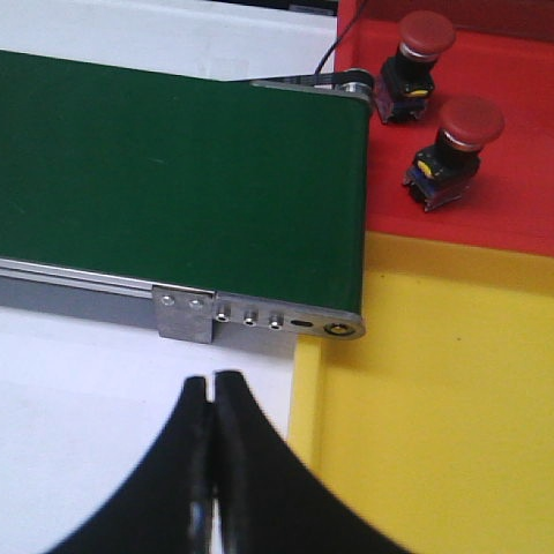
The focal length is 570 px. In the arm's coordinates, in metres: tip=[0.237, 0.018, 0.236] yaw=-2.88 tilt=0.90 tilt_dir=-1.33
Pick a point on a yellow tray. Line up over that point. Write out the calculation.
Yellow tray: pixel (439, 421)
Going straight down, the gripper lands at: (214, 539)
Gap right in the picture ≈ 0.132 m
Gap up in the picture ≈ 0.062 m
Picture right, in the arm's axes = (cos(yaw), sin(yaw)) = (cos(-2.88), sin(-2.88)) = (-0.966, -0.259)
Picture up, in the arm's axes = (-sin(yaw), cos(yaw)) = (0.259, -0.966)
Move = gap right · picture right + gap up · picture up = 0.132 · (-0.966, -0.259) + 0.062 · (0.259, -0.966) = (-0.111, -0.094) m
New position = tip + move = (0.237, 0.018) + (-0.111, -0.094) = (0.126, -0.076) m
Distance to move = √((-0.111)² + (-0.094)²) = 0.145 m
Already lined up (within 0.02 m)? 0.145 ≥ 0.02, so no
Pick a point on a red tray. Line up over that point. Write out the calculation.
Red tray: pixel (521, 204)
Going straight down, the gripper lands at: (214, 539)
Gap right in the picture ≈ 0.223 m
Gap up in the picture ≈ 0.215 m
Picture right, in the arm's axes = (cos(yaw), sin(yaw)) = (cos(-2.88), sin(-2.88)) = (-0.966, -0.259)
Picture up, in the arm's axes = (-sin(yaw), cos(yaw)) = (0.259, -0.966)
Move = gap right · picture right + gap up · picture up = 0.223 · (-0.966, -0.259) + 0.215 · (0.259, -0.966) = (-0.160, -0.265) m
New position = tip + move = (0.237, 0.018) + (-0.160, -0.265) = (0.077, -0.247) m
Distance to move = √((-0.160)² + (-0.265)²) = 0.310 m
Already lined up (within 0.02 m)? 0.310 ≥ 0.02, so no
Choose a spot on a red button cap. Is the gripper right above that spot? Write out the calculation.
Red button cap: pixel (426, 31)
Going straight down, the gripper lands at: (214, 539)
Gap right in the picture ≈ 0.147 m
Gap up in the picture ≈ 0.300 m
Picture right, in the arm's axes = (cos(yaw), sin(yaw)) = (cos(-2.88), sin(-2.88)) = (-0.966, -0.259)
Picture up, in the arm's axes = (-sin(yaw), cos(yaw)) = (0.259, -0.966)
Move = gap right · picture right + gap up · picture up = 0.147 · (-0.966, -0.259) + 0.300 · (0.259, -0.966) = (-0.064, -0.328) m
New position = tip + move = (0.237, 0.018) + (-0.064, -0.328) = (0.173, -0.310) m
Distance to move = √((-0.064)² + (-0.328)²) = 0.334 m
Lined up (within 0.02 m)? 0.334 ≥ 0.02, so no
